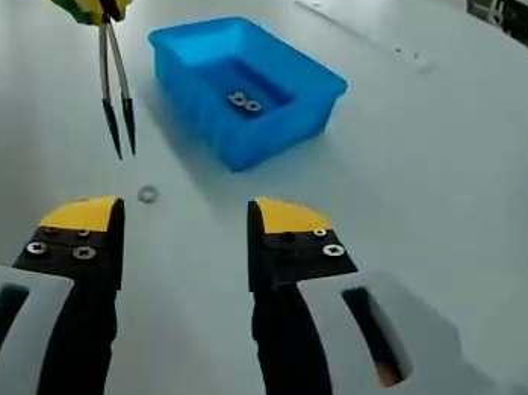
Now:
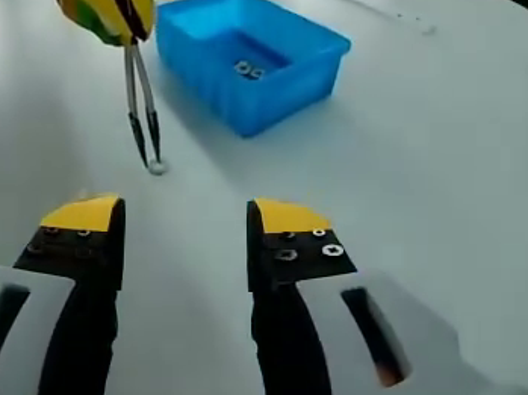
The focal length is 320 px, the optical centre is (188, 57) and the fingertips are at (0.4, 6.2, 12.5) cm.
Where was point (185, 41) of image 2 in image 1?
[183, 67]
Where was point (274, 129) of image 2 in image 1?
[265, 164]
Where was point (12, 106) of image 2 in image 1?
[9, 116]
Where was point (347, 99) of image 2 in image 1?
[340, 136]
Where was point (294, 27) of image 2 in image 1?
[293, 63]
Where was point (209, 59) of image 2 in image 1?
[205, 88]
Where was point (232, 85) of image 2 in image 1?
[226, 117]
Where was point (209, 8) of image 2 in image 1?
[211, 35]
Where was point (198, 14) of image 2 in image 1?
[199, 41]
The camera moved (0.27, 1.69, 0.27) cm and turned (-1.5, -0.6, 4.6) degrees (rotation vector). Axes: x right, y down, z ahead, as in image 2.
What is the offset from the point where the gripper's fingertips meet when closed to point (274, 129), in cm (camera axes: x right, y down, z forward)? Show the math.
Same point in image 1: (265, 164)
Lens distortion: too large to triangulate
Depth ≈ 23.7 cm
Right of the camera ≈ 6.7 cm
Down from the camera ≈ 5.6 cm
Offset = (right, down, depth) − fingertips = (6.7, 5.6, 23.7) − (0.4, 6.2, 12.5) = (6.3, -0.6, 11.2) cm
Is that point where the fingertips would close? no
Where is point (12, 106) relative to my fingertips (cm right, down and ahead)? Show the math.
Same point in image 1: (9, 116)
Lens distortion: too large to triangulate
Depth ≈ 27.1 cm
Right of the camera ≈ -16.7 cm
Down from the camera ≈ 4.7 cm
Offset = (right, down, depth) − fingertips = (-16.7, 4.7, 27.1) − (0.4, 6.2, 12.5) = (-17.1, -1.5, 14.6) cm
Is that point where the fingertips would close? no
